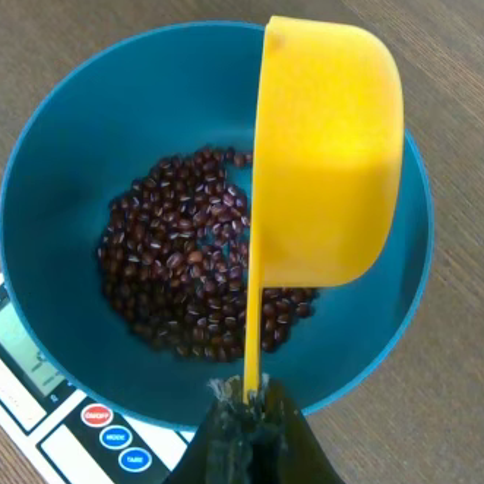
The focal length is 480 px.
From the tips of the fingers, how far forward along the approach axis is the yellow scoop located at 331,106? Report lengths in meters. The along-axis distance from the fingertips to the yellow scoop located at 331,106 works out to 0.030m.
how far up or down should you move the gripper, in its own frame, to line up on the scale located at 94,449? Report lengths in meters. The TCP, moving up or down in gripper coordinates to center on the scale located at 94,449, needs to go 0.125m down.
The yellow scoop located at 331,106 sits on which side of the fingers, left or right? Relative to the gripper, the yellow scoop located at 331,106 is on the right.
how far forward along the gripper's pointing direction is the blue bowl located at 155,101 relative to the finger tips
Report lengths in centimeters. Projected onto the approach axis, the distance from the fingertips to the blue bowl located at 155,101 comes to 16.4cm.
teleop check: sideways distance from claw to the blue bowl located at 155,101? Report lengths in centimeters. I need to move sideways to line up with the blue bowl located at 155,101, and the move is 5.2cm left.
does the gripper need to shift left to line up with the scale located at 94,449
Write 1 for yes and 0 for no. 1
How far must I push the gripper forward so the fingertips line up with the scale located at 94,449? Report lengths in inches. Ignoring sideways offset, the scale located at 94,449 is ahead of the fingertips along the gripper's pointing direction by 3.7in.
